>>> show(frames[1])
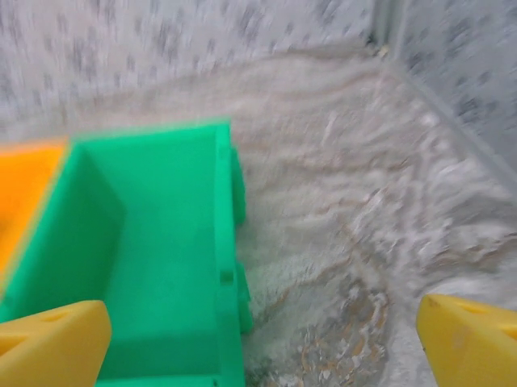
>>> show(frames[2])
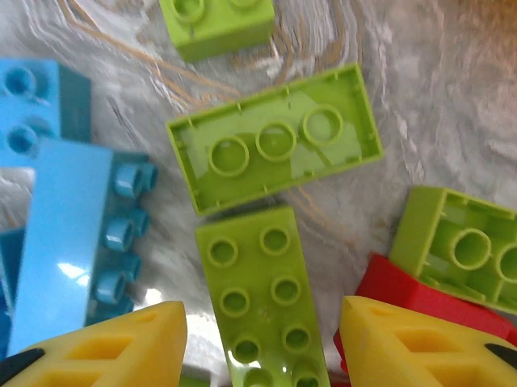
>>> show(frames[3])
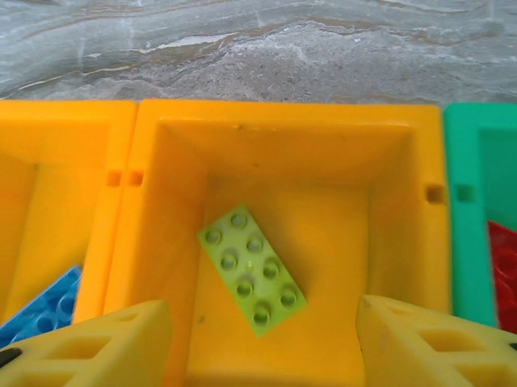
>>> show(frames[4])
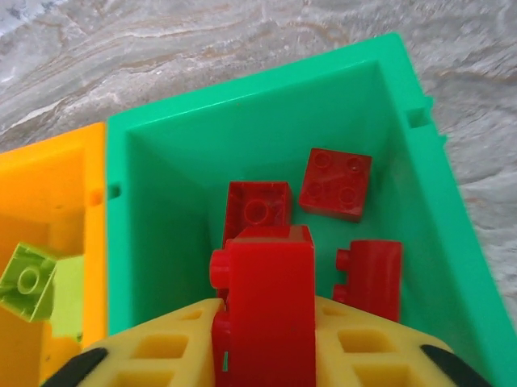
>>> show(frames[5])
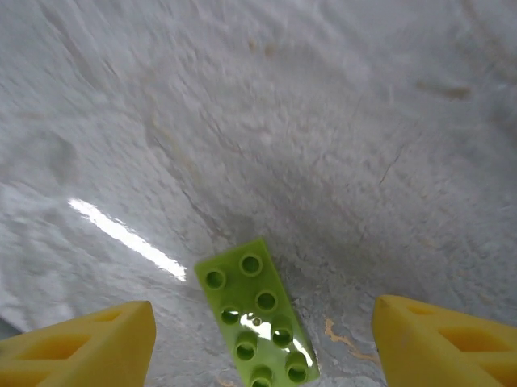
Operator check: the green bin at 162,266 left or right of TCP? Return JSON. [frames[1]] {"result": "left"}
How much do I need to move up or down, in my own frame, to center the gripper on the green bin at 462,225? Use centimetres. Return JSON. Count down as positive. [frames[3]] {"down_cm": -1.6}
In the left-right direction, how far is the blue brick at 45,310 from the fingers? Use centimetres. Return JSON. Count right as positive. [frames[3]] {"right_cm": -11.8}
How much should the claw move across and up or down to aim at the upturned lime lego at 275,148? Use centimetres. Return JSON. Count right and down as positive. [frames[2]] {"right_cm": 0.4, "down_cm": -4.1}
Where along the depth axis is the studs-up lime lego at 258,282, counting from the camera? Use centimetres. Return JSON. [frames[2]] {"result_cm": 9.7}
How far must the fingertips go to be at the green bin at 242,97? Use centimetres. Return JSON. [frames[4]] {"result_cm": 7.7}
